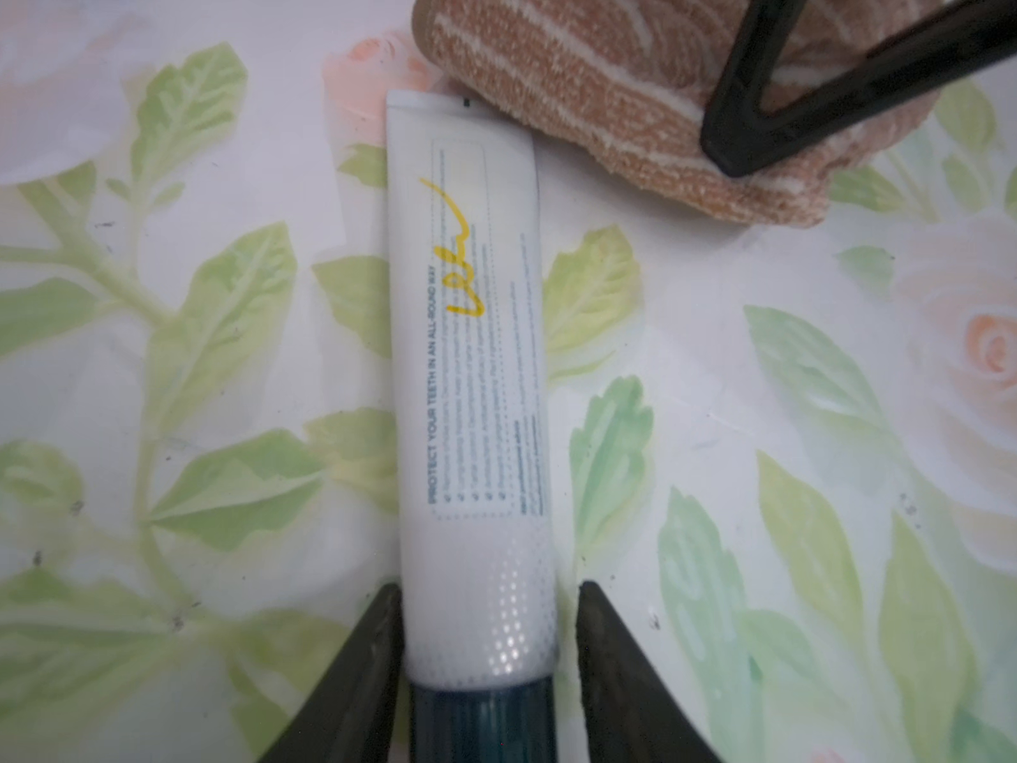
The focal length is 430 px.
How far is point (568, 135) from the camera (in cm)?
12.3
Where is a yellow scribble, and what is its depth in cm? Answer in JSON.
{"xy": [457, 258], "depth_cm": 11.0}
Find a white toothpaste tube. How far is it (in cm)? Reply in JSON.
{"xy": [467, 395], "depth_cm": 9.6}
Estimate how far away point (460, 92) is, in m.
0.14
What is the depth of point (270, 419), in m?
0.10
